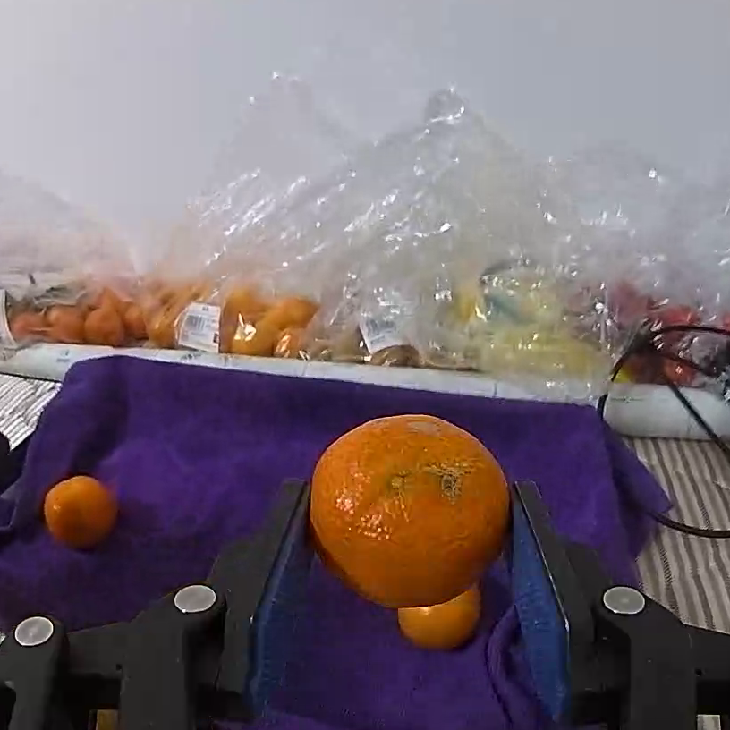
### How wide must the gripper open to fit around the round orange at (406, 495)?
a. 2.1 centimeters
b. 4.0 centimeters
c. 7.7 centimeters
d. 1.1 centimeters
b. 4.0 centimeters

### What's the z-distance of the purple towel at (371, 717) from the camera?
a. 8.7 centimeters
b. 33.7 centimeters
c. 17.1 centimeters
c. 17.1 centimeters

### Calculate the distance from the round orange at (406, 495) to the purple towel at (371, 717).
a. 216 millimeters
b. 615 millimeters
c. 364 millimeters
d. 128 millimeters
d. 128 millimeters

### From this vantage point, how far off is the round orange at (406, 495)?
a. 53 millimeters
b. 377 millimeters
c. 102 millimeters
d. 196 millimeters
c. 102 millimeters

